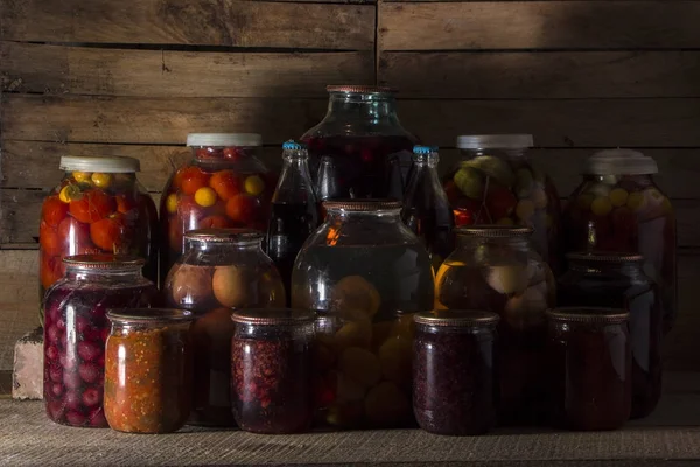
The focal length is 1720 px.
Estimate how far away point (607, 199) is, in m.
2.014
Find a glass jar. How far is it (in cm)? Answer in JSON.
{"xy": [364, 312], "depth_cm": 183.5}
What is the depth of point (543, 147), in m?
2.202
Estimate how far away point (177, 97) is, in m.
2.184
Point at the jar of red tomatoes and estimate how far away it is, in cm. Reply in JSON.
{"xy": [627, 217], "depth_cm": 200.1}
